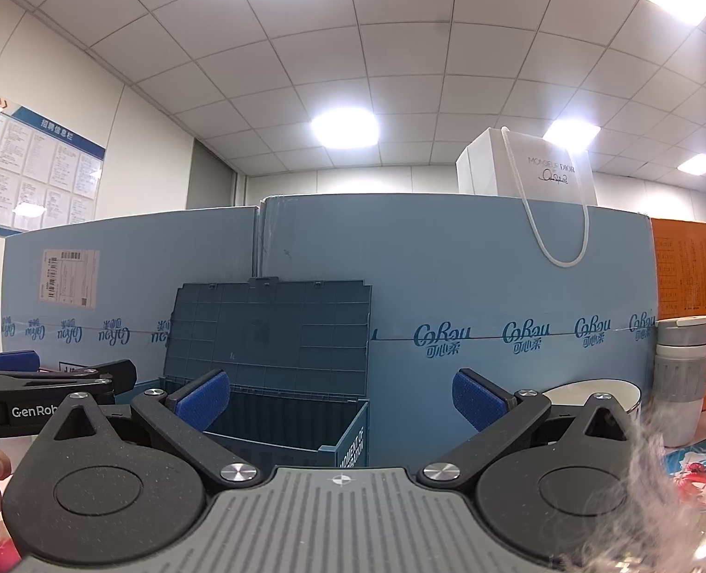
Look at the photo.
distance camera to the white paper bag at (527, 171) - 33.9 centimetres
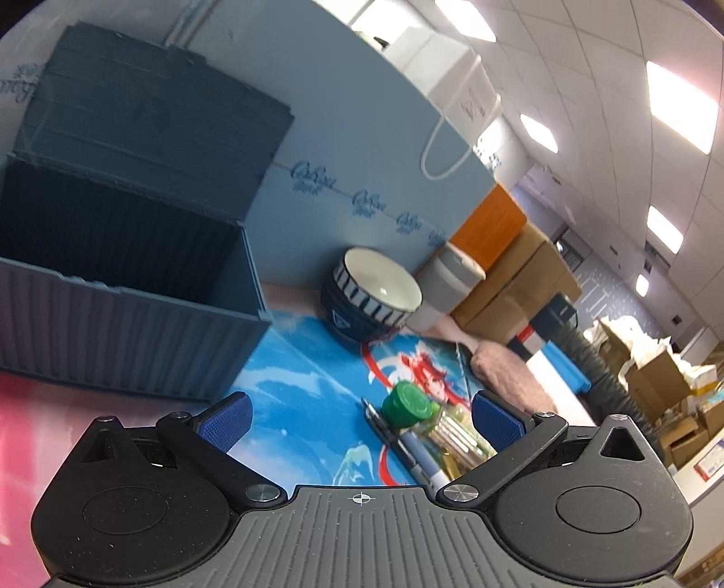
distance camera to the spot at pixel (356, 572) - 4.1 centimetres
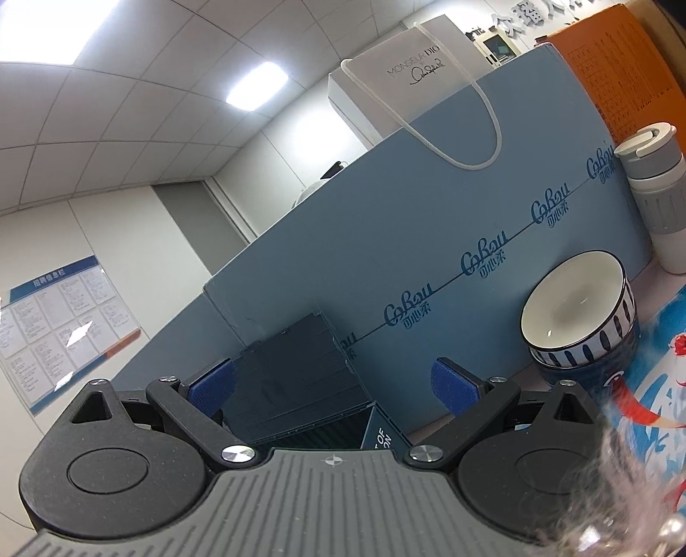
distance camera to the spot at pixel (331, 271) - 30.1 centimetres
